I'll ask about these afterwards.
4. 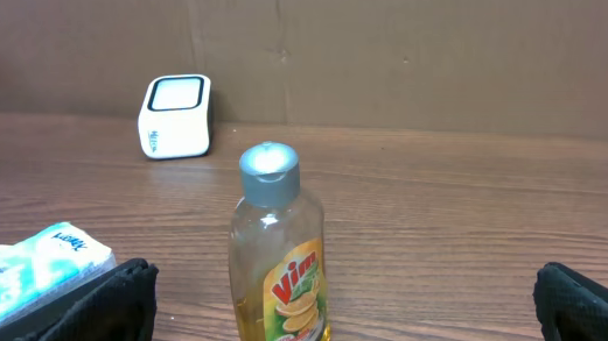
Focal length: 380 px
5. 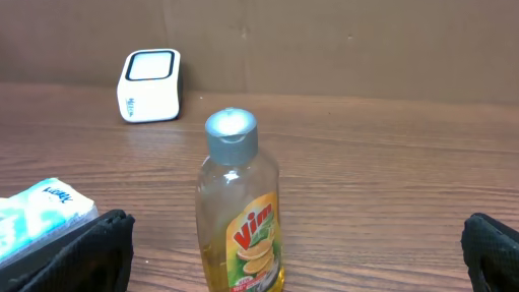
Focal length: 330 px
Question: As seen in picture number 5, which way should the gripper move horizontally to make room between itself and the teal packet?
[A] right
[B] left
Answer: [A] right

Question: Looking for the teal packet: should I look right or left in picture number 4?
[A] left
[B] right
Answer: [A] left

